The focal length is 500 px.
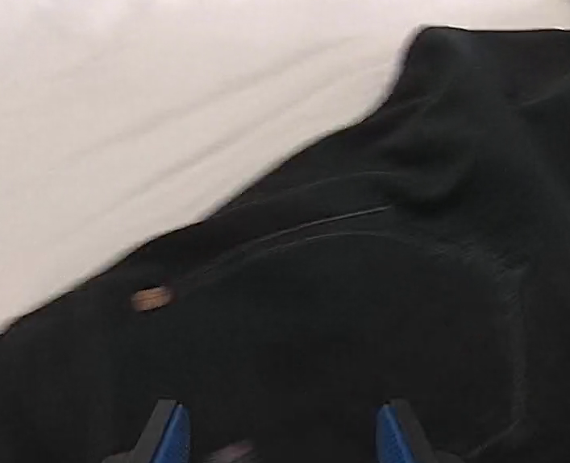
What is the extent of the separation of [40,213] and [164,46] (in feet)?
0.632

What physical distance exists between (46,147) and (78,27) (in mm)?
211

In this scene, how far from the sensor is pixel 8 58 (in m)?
0.542

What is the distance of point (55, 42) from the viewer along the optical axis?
52.0 cm

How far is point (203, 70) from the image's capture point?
39.0 cm

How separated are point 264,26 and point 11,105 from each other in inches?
11.22

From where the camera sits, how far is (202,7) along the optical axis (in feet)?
1.498

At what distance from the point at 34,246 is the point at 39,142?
0.413 ft

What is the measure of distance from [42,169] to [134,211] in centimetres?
12.8

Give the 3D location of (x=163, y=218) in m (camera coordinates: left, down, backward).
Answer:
(0.078, -0.009, -0.311)

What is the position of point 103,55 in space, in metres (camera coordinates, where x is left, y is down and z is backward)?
(0.181, -0.181, -0.458)

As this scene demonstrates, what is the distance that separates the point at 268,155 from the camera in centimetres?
31.8

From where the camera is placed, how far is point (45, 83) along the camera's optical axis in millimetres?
467

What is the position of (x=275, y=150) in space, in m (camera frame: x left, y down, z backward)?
(0.006, -0.053, -0.319)

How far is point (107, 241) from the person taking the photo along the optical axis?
314 millimetres

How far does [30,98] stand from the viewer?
1.509 ft

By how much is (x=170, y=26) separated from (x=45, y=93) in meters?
0.145

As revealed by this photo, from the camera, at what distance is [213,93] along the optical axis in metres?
0.370
